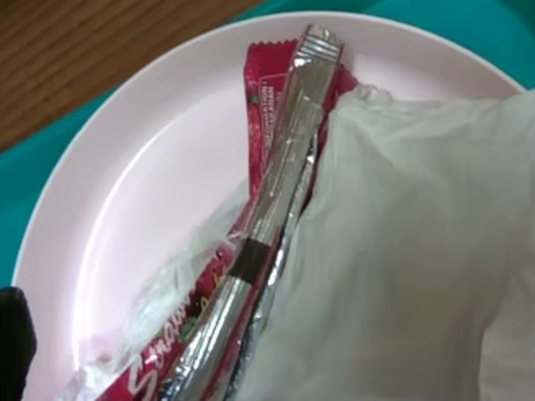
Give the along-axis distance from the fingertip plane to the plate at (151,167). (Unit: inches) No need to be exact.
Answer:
~4 inches.
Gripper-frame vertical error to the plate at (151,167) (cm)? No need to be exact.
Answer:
2 centimetres down.
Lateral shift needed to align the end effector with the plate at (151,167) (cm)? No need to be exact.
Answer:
5 centimetres left.
